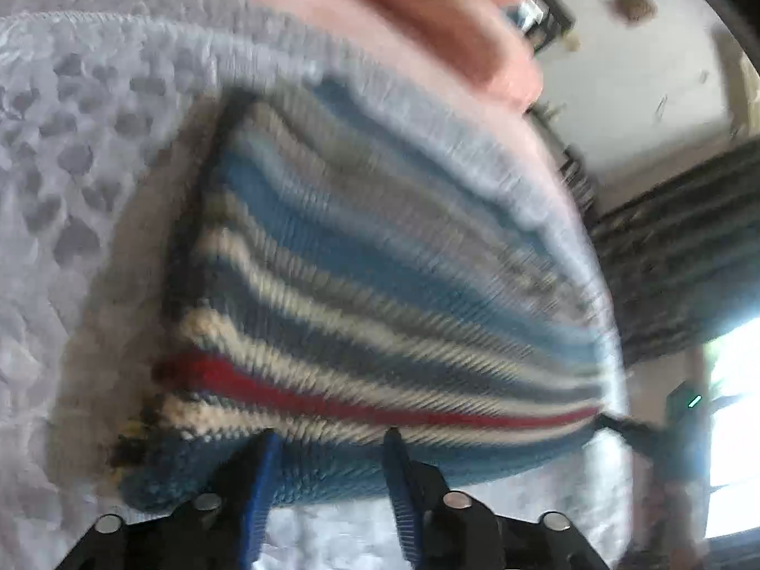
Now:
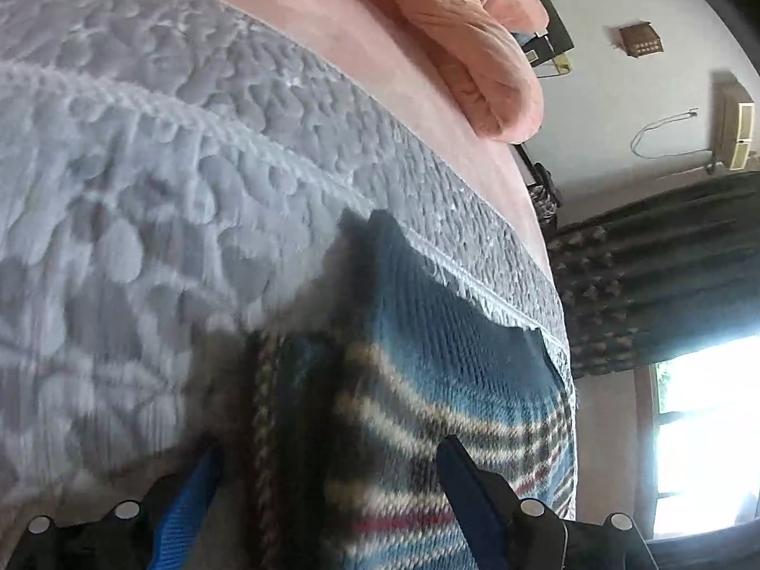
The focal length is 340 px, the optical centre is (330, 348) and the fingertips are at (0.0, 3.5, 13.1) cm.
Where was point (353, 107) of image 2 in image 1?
[325, 39]
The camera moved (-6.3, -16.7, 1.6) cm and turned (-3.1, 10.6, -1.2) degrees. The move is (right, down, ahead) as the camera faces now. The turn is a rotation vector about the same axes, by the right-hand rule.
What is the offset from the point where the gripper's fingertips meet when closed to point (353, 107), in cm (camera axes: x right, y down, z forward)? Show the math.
Same point in image 1: (325, 39)
Lens distortion: too large to triangulate
Depth ≈ 22.7 cm
Right of the camera ≈ 1.9 cm
Down from the camera ≈ -19.8 cm
Offset = (right, down, depth) - fingertips = (1.9, -19.8, 22.7) - (0.0, 3.5, 13.1) = (1.9, -23.3, 9.6) cm
Between the fingers? no
